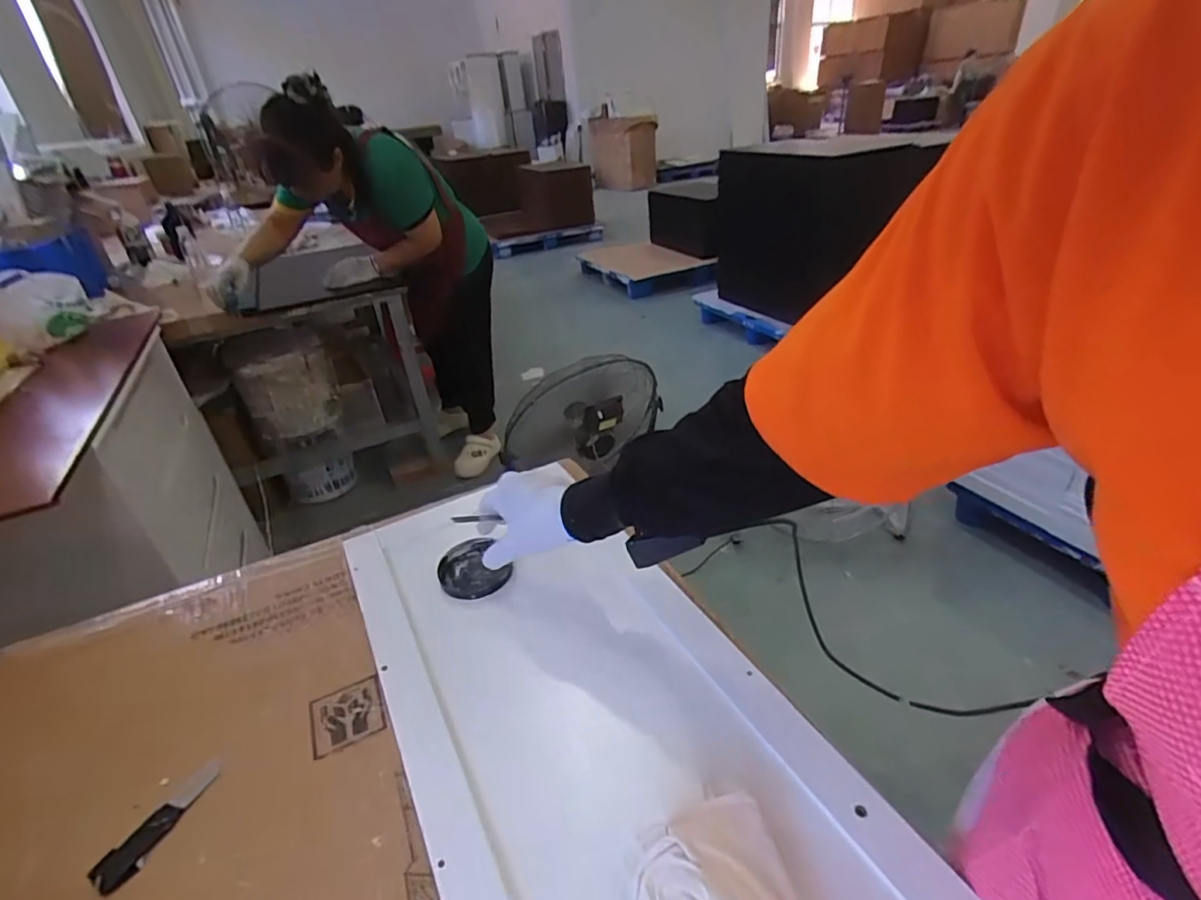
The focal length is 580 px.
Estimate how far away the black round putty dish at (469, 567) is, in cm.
64.5
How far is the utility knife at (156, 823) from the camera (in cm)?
45.4
